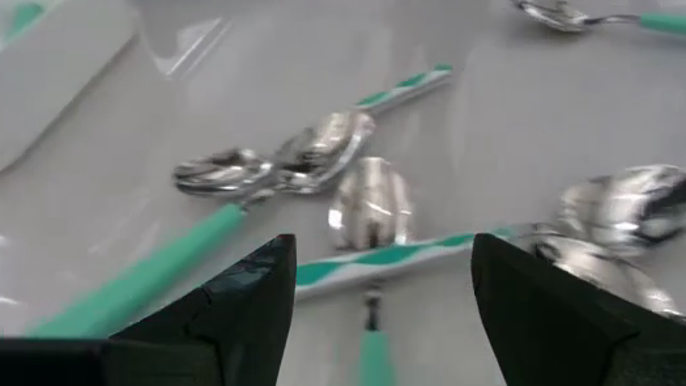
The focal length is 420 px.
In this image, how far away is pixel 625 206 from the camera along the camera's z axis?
0.570ft

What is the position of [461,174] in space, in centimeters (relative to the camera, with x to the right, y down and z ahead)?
(6.2, -1.0, 22.2)

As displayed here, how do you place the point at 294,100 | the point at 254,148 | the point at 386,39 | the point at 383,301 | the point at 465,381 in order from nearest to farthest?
the point at 465,381 < the point at 383,301 < the point at 254,148 < the point at 294,100 < the point at 386,39

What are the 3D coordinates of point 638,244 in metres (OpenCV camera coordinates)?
(0.119, 0.021, 0.170)

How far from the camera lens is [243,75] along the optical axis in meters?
0.30

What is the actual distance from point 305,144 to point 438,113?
0.09 metres

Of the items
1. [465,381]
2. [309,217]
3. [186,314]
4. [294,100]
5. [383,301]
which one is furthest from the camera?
[294,100]

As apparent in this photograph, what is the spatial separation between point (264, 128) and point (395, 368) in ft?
0.53

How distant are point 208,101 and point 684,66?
0.999ft

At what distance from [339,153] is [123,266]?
0.12 meters

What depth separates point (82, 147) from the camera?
0.27m

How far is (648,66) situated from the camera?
26.3 centimetres

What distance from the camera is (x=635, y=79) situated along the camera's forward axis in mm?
256

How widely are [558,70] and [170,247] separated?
9.98 inches

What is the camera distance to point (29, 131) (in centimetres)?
27.9

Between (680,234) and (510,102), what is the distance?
0.377ft

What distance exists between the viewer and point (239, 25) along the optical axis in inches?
13.73

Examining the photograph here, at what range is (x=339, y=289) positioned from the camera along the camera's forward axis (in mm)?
186

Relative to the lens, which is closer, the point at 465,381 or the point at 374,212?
the point at 465,381

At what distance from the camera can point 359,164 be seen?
0.21 meters

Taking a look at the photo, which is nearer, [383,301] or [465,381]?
[465,381]

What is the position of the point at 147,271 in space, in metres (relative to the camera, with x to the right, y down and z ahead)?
(-0.088, 0.035, 0.190)
